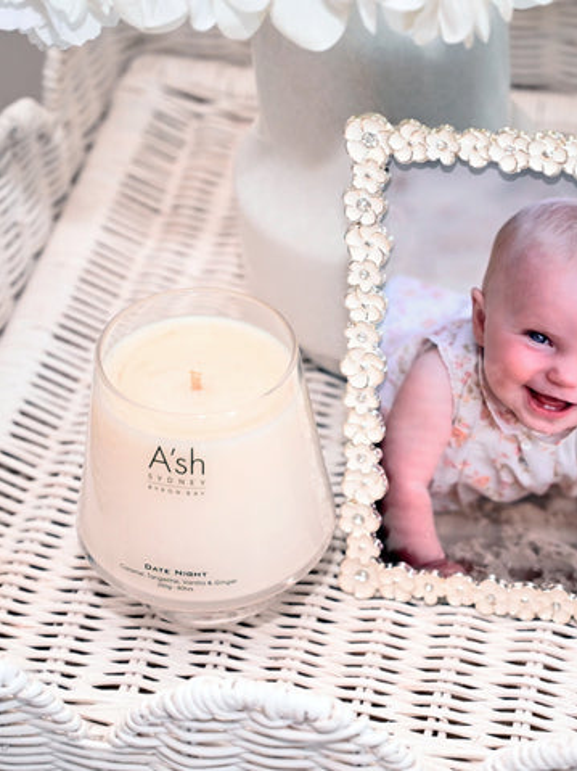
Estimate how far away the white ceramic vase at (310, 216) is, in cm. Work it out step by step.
Endpoints: (337, 44), (337, 373)
Actual size ~ 16.4 cm
Size in pixels = 373 - 44 = 329 px
Focal length ~ 1280 px
Depth = focal length * actual size / size in pixels = 1280 * 16.4 / 329 = 63.8 cm
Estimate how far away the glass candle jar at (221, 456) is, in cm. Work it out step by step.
Endpoints: (204, 287), (204, 624)
Actual size ~ 14.4 cm
Size in pixels = 624 - 287 = 337 px
Depth = focal length * actual size / size in pixels = 1280 * 14.4 / 337 = 54.7 cm
